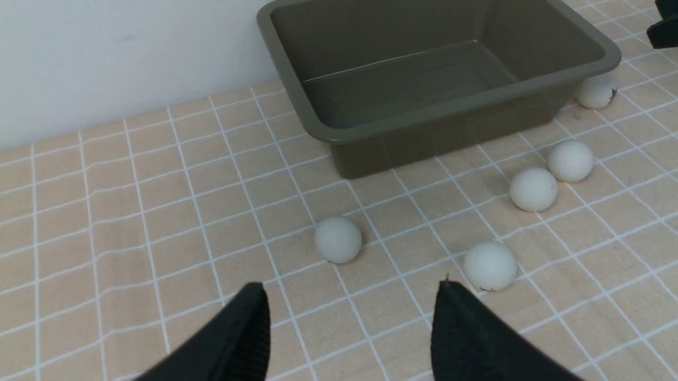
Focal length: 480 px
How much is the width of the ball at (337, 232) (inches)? 1.5 inches.
